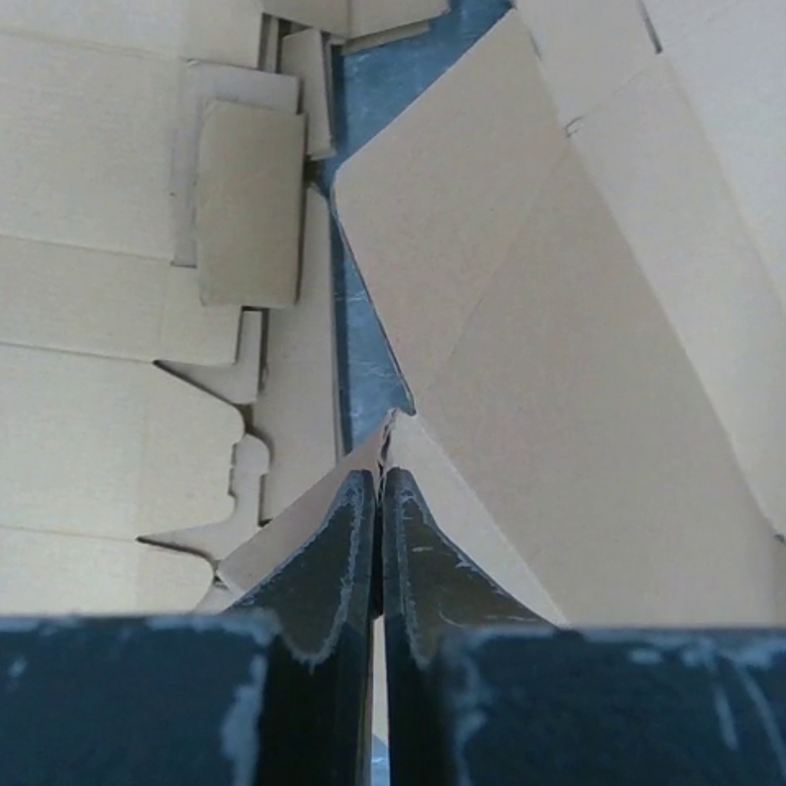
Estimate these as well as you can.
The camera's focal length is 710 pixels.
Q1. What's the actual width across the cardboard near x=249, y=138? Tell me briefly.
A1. Approximately 4.8 cm.

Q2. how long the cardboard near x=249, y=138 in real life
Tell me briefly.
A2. 8.4 cm end to end.

